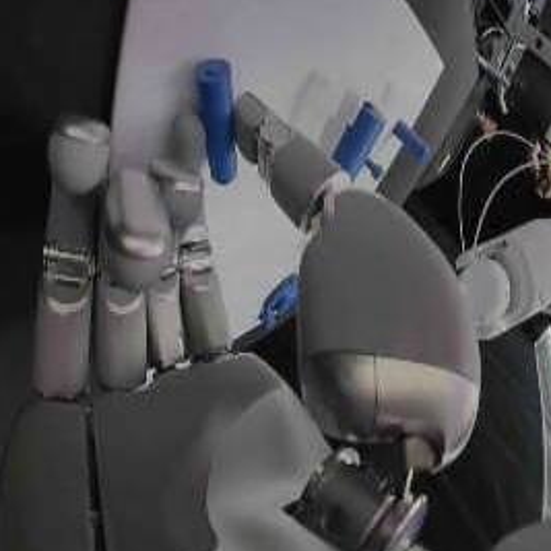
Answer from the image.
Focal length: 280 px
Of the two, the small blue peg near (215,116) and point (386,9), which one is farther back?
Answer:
point (386,9)
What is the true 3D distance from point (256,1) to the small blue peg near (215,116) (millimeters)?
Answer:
44 mm
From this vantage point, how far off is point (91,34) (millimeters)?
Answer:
64 mm
